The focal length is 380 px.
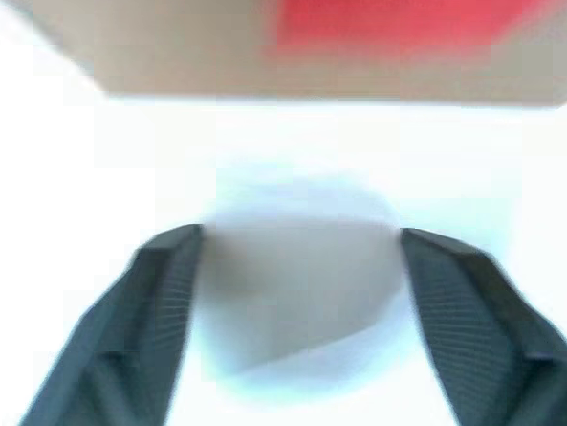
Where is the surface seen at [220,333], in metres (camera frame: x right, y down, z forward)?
(-0.016, 0.031, 0.095)

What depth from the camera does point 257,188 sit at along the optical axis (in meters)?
0.100

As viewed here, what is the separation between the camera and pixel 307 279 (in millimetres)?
96

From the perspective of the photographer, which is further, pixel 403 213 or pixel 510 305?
pixel 403 213

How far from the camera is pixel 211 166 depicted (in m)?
0.101

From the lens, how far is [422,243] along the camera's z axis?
89 millimetres

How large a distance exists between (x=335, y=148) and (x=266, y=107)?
2.2 centimetres

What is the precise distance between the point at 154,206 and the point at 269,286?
0.037 m

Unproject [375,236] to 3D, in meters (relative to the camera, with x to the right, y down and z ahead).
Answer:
(0.024, 0.006, 0.099)

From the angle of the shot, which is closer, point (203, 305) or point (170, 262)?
point (170, 262)

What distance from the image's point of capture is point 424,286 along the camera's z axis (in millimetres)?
89

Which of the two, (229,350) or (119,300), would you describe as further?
(229,350)

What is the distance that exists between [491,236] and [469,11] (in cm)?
5.5

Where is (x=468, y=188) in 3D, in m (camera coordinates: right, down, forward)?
(0.050, -0.007, 0.102)

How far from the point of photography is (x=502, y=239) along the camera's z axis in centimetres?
10.0

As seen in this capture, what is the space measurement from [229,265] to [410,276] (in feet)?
0.150

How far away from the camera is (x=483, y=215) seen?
101 mm

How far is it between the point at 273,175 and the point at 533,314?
65 mm

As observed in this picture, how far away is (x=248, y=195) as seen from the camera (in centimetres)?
10.0

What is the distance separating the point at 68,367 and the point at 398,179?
0.278 feet

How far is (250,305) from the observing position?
96 mm
